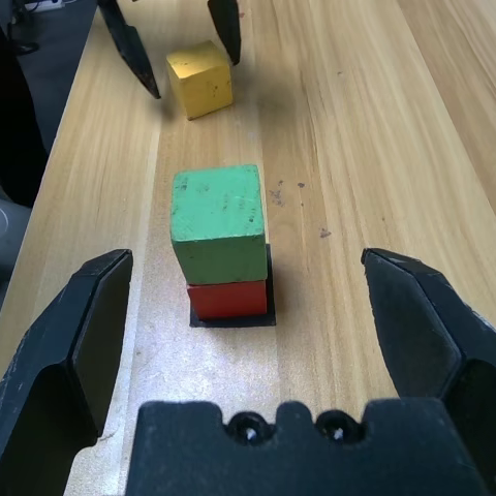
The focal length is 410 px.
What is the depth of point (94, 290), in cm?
9.9
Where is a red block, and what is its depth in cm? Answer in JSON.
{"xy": [229, 298], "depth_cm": 21.1}
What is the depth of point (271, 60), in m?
0.363
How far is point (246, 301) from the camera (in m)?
0.214
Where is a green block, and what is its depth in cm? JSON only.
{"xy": [217, 221], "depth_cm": 17.7}
